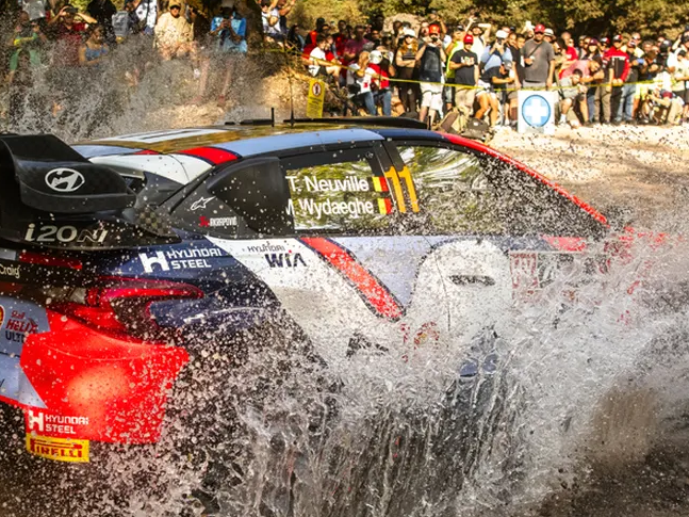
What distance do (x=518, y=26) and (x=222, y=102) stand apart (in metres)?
18.4

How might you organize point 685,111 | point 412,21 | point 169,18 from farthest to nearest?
point 412,21 → point 685,111 → point 169,18

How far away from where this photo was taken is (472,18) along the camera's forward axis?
101ft

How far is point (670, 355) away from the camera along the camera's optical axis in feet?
22.3

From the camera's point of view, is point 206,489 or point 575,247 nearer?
point 206,489

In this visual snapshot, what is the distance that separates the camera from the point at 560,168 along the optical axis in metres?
17.1

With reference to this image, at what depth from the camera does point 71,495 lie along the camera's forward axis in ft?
15.4

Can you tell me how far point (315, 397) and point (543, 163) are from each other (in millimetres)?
12922

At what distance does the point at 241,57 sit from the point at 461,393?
1407 cm

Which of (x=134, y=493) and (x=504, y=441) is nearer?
(x=134, y=493)

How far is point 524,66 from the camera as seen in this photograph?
21.2m

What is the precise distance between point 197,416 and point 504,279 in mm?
1707

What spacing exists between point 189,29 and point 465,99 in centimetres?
468

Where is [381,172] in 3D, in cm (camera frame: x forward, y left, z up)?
(549, -16, 38)

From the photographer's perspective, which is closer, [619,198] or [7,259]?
[7,259]

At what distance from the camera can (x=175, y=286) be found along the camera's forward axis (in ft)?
15.0

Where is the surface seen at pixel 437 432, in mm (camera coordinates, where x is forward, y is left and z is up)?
(5151, -384, -721)

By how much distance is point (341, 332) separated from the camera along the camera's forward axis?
4.91 metres

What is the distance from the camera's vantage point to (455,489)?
5.21 metres

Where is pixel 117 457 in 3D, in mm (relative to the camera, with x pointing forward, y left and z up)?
(4369, 807, -708)

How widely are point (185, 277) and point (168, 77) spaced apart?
13323mm

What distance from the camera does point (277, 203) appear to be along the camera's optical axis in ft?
16.7

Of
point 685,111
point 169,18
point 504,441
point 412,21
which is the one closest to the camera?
point 504,441
